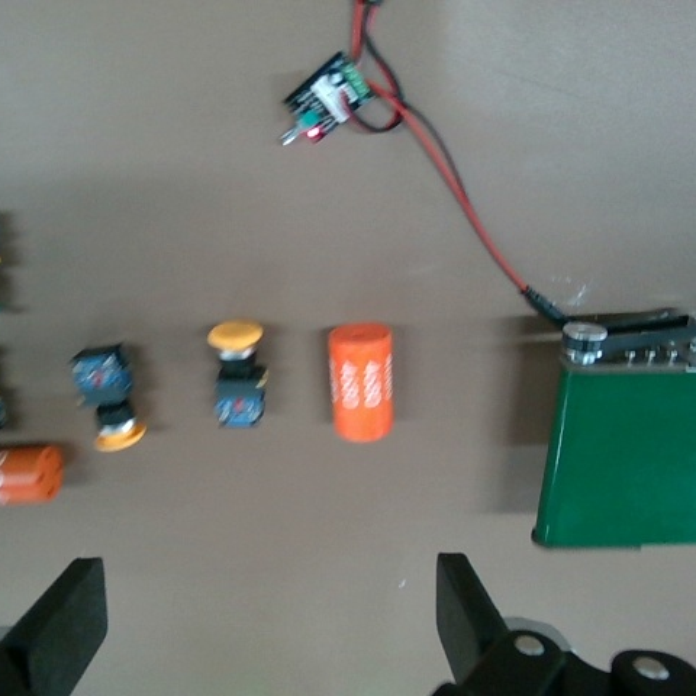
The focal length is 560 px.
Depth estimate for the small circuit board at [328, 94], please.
0.366 meters.
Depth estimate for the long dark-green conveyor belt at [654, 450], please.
0.405 meters.
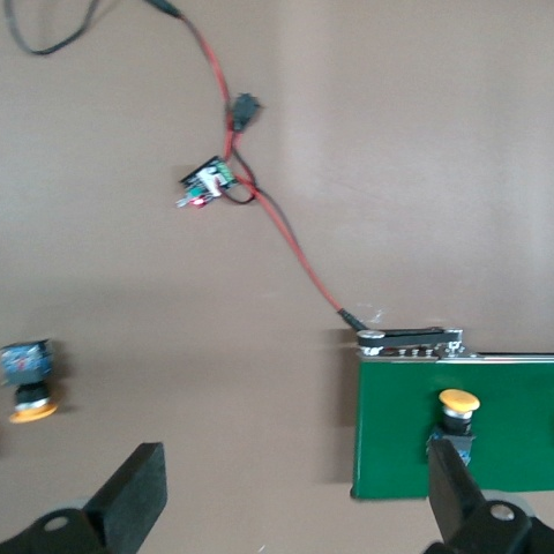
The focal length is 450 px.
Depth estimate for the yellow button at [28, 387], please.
0.453 meters.
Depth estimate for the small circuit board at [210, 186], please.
0.468 meters.
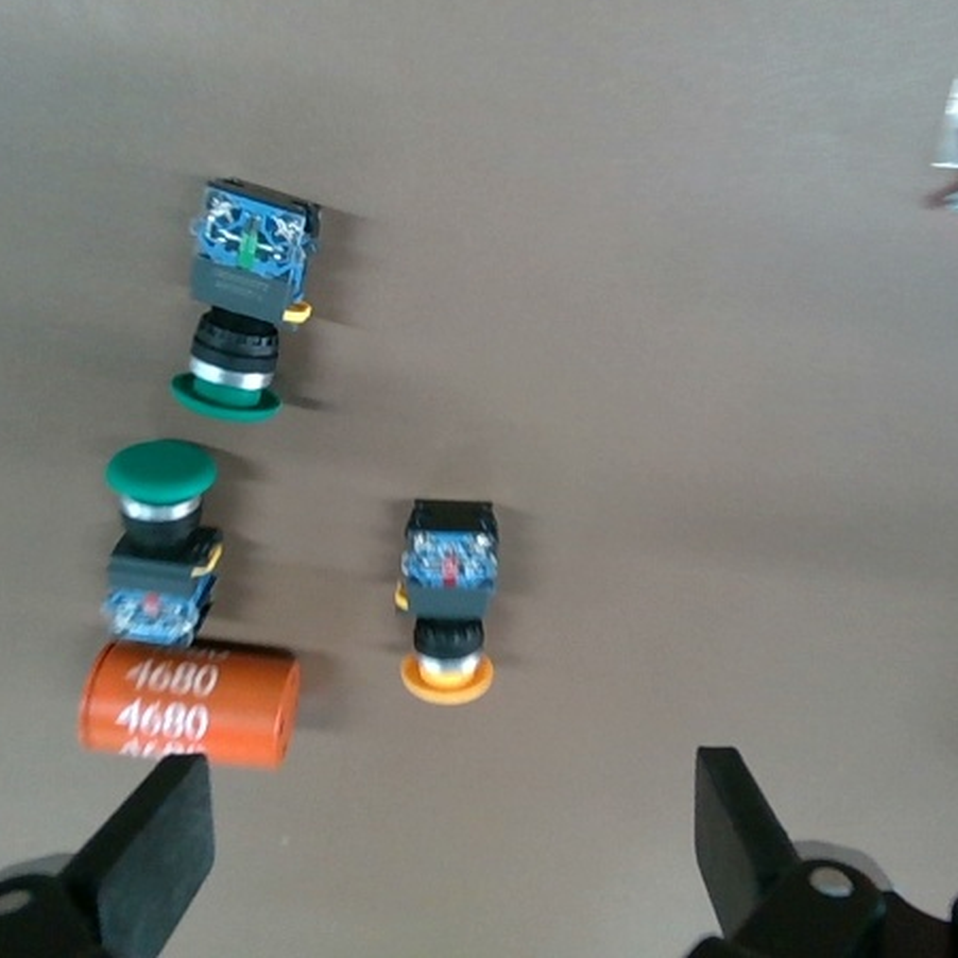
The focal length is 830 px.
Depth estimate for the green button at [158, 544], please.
0.317 meters.
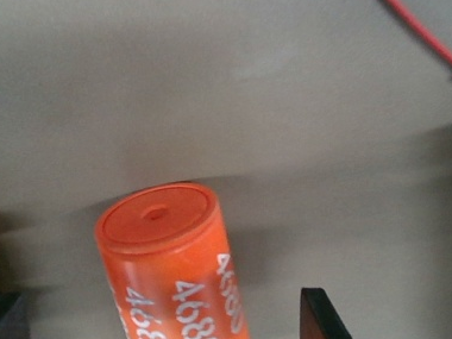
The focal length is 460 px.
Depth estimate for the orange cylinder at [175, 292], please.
0.152 meters.
